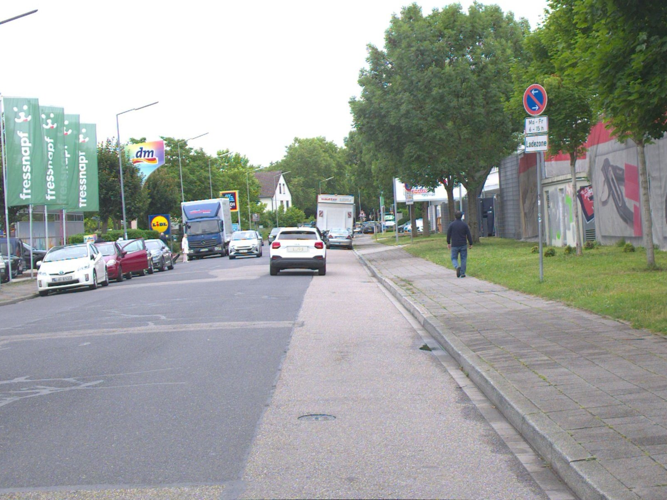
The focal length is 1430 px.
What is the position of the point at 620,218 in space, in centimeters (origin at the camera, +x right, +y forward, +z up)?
(909, 4522, 99)

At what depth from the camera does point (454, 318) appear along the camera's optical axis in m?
21.0

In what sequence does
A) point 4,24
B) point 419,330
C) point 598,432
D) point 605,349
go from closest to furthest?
point 598,432, point 605,349, point 419,330, point 4,24

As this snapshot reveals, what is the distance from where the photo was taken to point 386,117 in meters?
59.5

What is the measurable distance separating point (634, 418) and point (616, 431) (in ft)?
1.64

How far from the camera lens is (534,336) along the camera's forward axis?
17.0 m

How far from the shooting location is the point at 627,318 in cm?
1807

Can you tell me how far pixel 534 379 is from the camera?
12.5 metres

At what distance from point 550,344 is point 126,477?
7.86 metres

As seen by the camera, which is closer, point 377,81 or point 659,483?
point 659,483

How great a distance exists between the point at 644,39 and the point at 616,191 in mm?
27293

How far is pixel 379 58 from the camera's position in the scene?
61509mm

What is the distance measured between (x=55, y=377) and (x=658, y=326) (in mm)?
6823

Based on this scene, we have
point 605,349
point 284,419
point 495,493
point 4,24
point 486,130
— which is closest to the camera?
point 495,493

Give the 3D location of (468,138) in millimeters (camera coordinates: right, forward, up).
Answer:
(5457, 57620, 4475)

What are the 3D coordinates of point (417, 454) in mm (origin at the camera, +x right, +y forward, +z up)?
(564, 9525, -1356)

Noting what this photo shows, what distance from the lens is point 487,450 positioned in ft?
31.9

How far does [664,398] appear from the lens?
10657 millimetres

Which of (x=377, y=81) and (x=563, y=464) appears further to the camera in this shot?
(x=377, y=81)

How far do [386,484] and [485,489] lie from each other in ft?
1.91

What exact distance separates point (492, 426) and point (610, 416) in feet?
3.93

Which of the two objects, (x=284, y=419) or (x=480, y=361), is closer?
(x=284, y=419)

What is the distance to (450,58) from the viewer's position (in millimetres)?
58151
